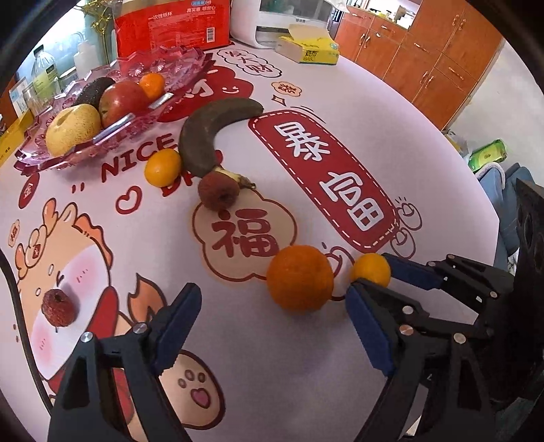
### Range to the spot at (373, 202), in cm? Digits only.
20.4

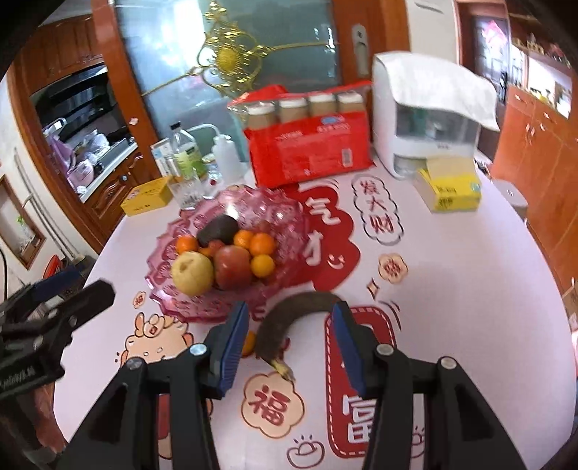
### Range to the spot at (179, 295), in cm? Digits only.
30.5

